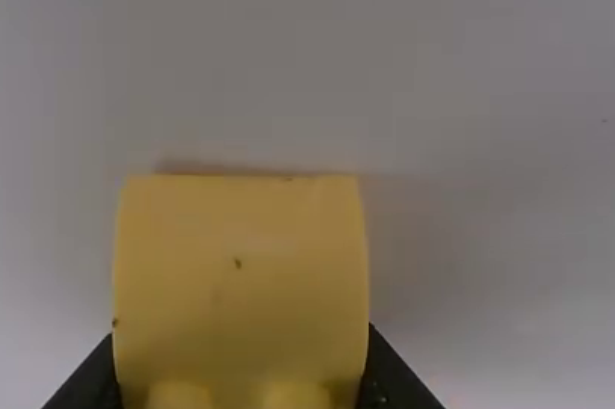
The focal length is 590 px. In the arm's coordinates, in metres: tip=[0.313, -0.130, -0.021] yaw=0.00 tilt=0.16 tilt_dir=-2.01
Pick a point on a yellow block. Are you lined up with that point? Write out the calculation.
Yellow block: pixel (239, 284)
Spot straight below the gripper: (239, 359)
Error right in the image ≈ 0.001 m
Error up in the image ≈ 0.027 m
Image right, in the arm's axes = (cos(yaw), sin(yaw)) = (cos(0.00), sin(0.00)) = (1.000, 0.000)
Image up, in the arm's axes = (-sin(yaw), cos(yaw)) = (0.000, 1.000)
Move = error right * image right + error up * image up = 0.001 * (1.000, 0.000) + 0.027 * (0.000, 1.000) = (0.001, 0.027) m
Target = tip + move = (0.313, -0.130) + (0.001, 0.027) = (0.314, -0.103) m
Length of the move = sqrt(0.001^2 + 0.027^2) = 0.027 m
Lined up (within 0.02 m)? 0.027 >= 0.02, so no
